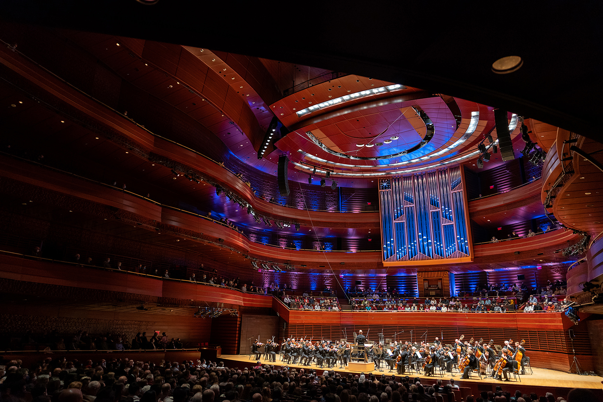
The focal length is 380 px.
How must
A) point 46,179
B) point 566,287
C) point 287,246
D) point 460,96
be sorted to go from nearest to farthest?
point 460,96
point 46,179
point 566,287
point 287,246

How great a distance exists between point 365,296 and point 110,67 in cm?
2104

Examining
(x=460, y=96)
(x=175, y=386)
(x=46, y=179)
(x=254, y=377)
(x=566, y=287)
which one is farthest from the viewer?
(x=566, y=287)

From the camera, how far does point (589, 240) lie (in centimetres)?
1398

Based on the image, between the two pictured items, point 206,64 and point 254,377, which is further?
point 206,64

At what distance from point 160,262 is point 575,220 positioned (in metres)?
17.8

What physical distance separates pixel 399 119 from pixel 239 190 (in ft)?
30.9

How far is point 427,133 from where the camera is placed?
2072cm

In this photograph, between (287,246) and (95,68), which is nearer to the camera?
(95,68)

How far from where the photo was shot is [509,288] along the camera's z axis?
80.3 ft

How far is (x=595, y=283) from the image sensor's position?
8.96m

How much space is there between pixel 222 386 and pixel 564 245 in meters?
20.6

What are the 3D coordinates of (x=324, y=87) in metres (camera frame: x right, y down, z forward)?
(0.97, -4.87, 16.22)

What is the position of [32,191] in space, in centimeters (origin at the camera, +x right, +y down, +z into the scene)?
(-882, -31, 1238)

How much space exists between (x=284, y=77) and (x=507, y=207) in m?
15.7

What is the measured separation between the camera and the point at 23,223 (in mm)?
14406

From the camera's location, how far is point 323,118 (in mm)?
18766

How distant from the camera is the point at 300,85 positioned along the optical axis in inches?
815

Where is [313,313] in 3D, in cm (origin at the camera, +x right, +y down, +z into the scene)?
(77, 705, 2356)

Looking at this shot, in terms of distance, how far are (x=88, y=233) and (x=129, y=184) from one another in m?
3.04

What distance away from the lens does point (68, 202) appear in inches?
529

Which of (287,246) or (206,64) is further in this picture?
(287,246)

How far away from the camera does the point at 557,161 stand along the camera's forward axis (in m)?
8.16
